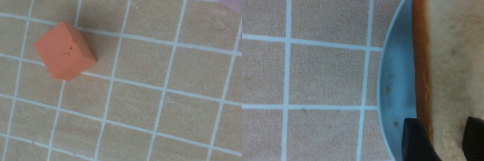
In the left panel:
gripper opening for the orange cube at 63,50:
4.3 centimeters
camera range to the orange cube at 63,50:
27.4 centimeters
